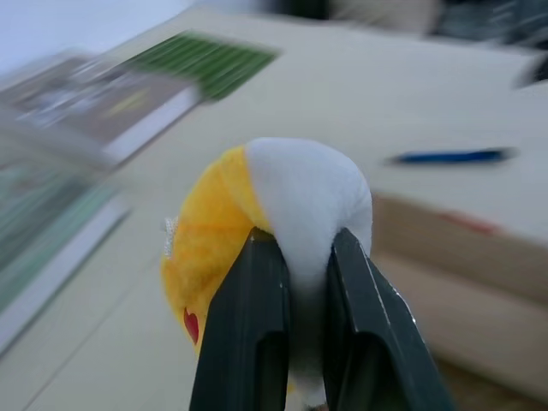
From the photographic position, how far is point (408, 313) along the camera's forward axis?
60 mm

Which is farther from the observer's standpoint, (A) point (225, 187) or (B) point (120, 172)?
(B) point (120, 172)

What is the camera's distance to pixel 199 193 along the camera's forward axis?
99 millimetres

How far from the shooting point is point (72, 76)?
0.484 m

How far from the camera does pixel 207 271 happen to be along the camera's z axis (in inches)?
3.89

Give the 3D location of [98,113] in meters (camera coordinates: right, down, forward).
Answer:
(-0.214, -0.115, 0.410)

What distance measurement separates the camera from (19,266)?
260 mm

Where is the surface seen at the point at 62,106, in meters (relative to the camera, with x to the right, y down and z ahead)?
(-0.271, -0.129, 0.427)

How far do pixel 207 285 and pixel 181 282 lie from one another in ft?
0.033

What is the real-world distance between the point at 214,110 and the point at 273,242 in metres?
0.426

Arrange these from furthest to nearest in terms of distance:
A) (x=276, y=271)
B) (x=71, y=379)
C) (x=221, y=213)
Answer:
(x=71, y=379) → (x=221, y=213) → (x=276, y=271)

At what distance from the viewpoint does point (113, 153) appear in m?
0.371

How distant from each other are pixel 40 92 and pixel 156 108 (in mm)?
192

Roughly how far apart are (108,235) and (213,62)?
14.84 inches

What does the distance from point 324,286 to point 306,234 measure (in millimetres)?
11

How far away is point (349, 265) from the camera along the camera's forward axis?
67 millimetres

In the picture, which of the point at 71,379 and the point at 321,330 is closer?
the point at 321,330

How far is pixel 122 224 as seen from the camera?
12.56 inches

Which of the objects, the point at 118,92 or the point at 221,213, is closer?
the point at 221,213

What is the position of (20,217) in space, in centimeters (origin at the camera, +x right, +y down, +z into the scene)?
(-22.5, 0.9, 29.6)

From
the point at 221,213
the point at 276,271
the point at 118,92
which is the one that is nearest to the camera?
the point at 276,271

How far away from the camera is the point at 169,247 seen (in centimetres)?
11.9
